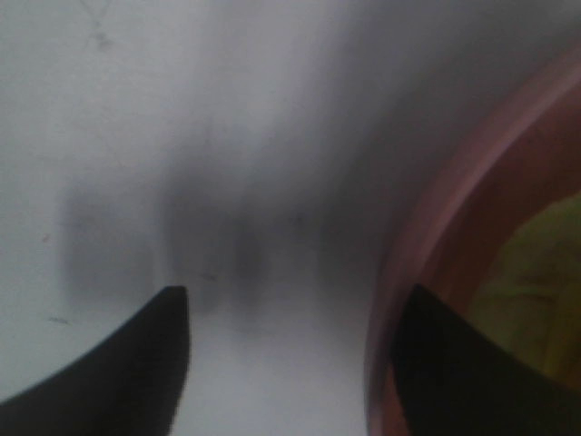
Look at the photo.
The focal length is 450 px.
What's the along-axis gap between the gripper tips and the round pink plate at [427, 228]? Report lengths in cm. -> 0.9 centimeters
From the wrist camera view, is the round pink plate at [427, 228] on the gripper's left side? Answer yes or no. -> no
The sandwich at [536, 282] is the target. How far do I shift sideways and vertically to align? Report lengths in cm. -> right 6.1 centimeters and up 1.2 centimeters
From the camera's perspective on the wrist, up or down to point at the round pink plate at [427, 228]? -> up
